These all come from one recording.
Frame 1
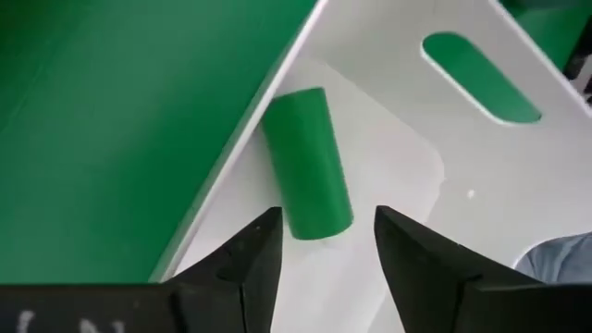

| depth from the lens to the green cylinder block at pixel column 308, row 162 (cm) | 13.3 |
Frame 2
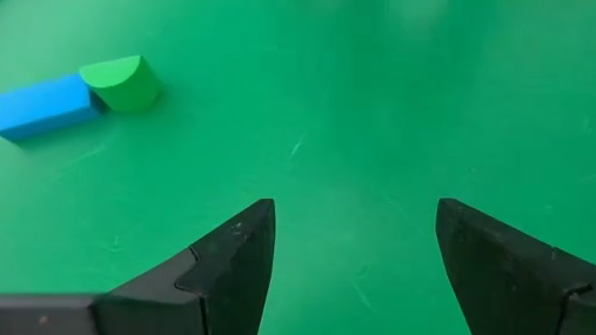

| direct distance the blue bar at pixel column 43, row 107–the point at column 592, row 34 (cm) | 37.0 |
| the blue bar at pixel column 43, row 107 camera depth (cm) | 25.0 |
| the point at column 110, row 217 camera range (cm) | 23.0 |
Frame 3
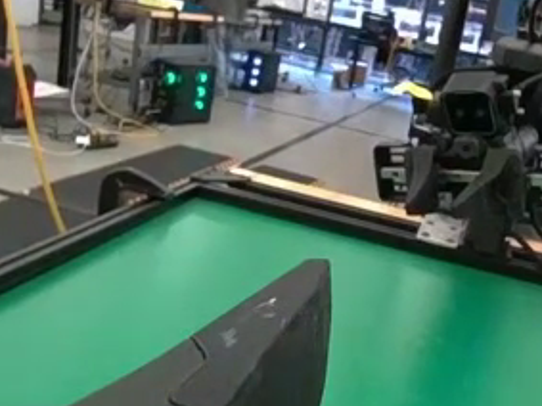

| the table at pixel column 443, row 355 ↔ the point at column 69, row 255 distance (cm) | 34.2 |
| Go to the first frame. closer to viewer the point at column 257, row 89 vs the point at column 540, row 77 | point at column 540, row 77 |
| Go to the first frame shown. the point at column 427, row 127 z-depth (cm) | 17.0 |
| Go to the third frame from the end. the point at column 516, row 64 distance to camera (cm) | 9.8 |
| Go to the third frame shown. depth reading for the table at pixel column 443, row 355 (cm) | 50.8 |
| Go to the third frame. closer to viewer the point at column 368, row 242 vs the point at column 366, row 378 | point at column 366, row 378 |
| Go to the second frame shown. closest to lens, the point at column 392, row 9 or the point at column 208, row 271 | point at column 208, row 271 |
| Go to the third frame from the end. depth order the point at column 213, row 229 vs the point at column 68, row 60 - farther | point at column 213, row 229 |
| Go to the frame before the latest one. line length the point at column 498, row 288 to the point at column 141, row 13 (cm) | 30.7 |
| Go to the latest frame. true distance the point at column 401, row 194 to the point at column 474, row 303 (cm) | 14.1 |
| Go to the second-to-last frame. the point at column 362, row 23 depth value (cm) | 27.0 |
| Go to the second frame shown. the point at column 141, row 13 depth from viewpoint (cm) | 29.4 |
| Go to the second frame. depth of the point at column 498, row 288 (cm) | 7.4 |
